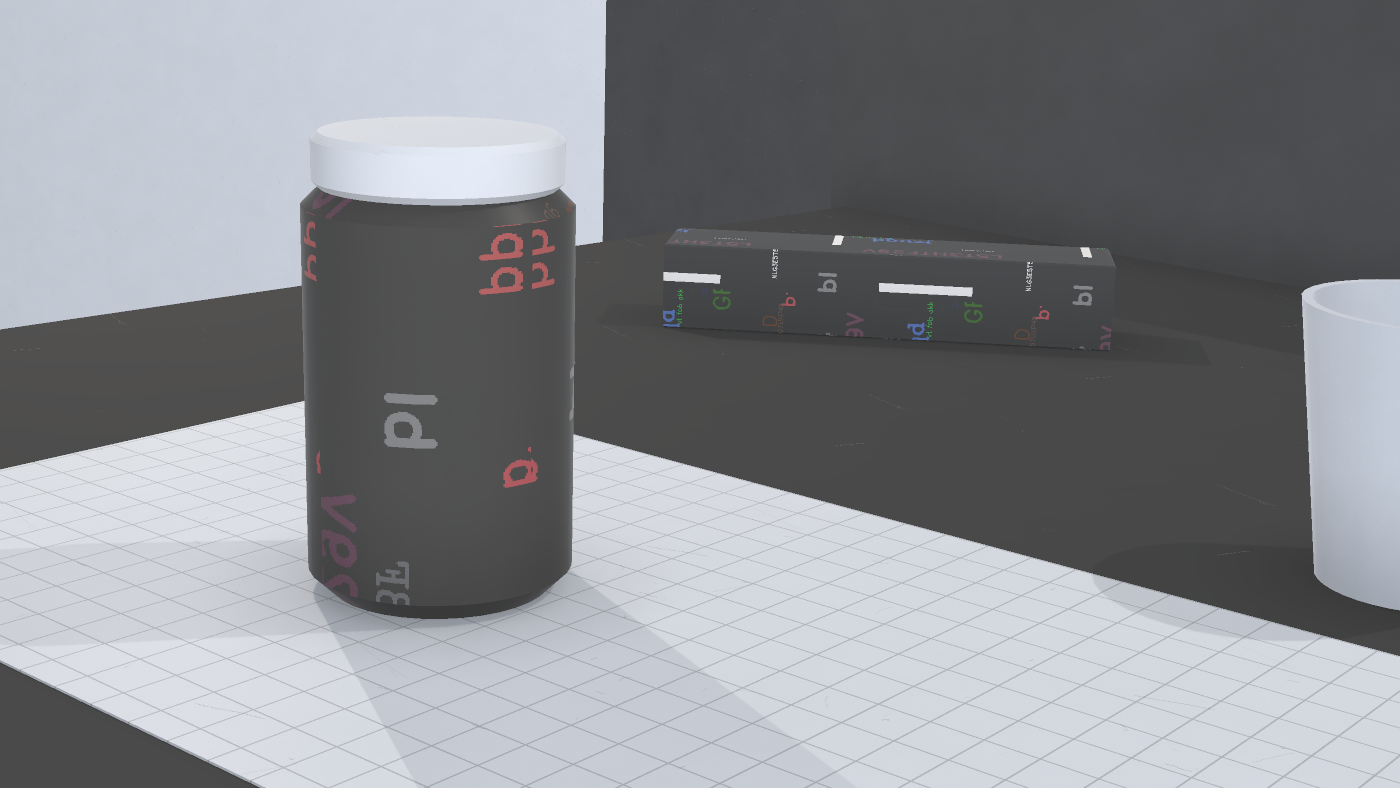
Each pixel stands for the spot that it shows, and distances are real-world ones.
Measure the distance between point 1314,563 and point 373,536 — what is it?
0.918 feet

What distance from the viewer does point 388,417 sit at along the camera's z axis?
1.741 feet

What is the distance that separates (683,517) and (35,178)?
343.5 centimetres

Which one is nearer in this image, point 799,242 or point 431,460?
point 431,460

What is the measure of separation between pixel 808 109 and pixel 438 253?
157.1cm

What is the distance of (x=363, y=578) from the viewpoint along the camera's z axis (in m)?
0.545

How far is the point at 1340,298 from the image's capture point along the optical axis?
2.007ft

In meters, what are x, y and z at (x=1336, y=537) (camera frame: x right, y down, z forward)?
(0.185, 0.042, 0.587)

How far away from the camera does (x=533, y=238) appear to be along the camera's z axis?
0.530 metres

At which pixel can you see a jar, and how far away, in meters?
(438, 363), 0.526 meters

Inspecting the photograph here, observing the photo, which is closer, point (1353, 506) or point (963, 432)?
point (1353, 506)

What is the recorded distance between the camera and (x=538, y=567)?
556mm

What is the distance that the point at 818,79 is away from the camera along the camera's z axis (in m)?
2.043

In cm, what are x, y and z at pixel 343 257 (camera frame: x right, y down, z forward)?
(-9.3, -3.5, 52.5)

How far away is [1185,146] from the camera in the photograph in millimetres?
1074

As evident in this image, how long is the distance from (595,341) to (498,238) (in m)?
0.356

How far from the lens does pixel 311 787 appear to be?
449mm

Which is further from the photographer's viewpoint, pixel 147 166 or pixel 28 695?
pixel 147 166
